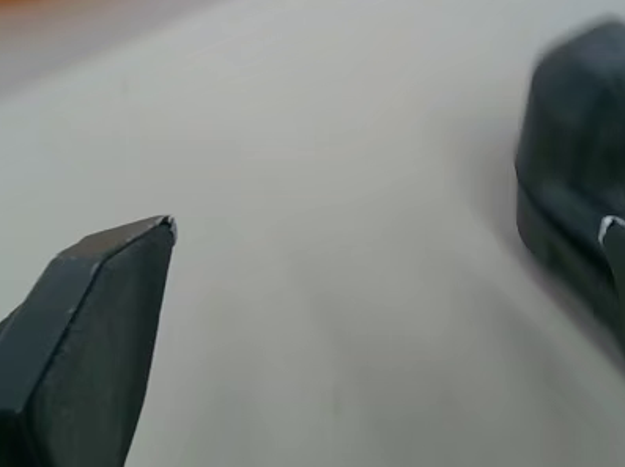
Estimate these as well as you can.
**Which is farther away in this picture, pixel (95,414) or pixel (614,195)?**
That would be pixel (614,195).

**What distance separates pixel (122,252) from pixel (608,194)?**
That's roughly 4.3 inches.

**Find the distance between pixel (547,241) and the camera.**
About 6.0 inches.

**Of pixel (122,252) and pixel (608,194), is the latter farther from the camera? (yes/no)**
yes

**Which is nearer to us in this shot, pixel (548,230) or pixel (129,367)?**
Pixel (129,367) is closer to the camera.

